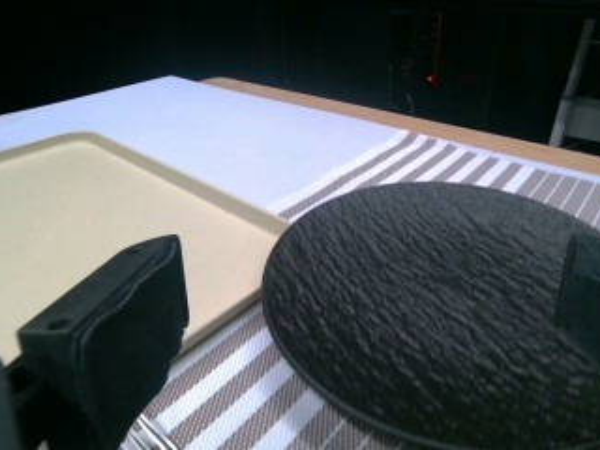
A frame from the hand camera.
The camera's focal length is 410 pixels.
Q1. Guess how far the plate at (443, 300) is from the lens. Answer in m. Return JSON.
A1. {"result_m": 0.221}

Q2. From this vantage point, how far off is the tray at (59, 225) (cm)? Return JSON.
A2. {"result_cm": 33.5}

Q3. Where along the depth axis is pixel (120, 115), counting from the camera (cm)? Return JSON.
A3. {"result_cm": 58.7}

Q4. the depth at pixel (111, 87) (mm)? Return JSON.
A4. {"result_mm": 897}

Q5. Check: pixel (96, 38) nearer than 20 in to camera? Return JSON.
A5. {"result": false}

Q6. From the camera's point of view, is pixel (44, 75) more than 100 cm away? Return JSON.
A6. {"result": false}

